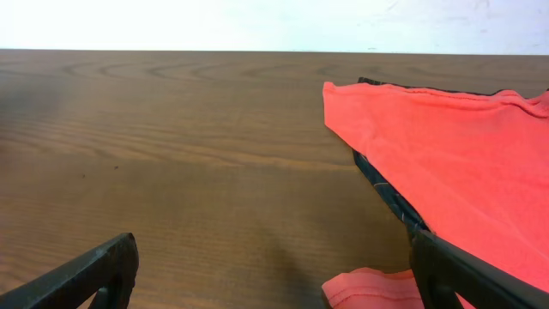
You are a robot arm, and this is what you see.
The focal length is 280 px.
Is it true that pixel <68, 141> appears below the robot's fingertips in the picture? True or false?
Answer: False.
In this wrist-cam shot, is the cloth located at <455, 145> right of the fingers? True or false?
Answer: true
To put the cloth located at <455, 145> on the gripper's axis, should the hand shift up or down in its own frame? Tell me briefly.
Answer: The gripper should go down.
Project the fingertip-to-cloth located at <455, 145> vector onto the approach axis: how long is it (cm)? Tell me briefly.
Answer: Approx. 23.7cm.
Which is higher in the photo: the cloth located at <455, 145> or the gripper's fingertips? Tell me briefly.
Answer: The cloth located at <455, 145> is higher in the photo.
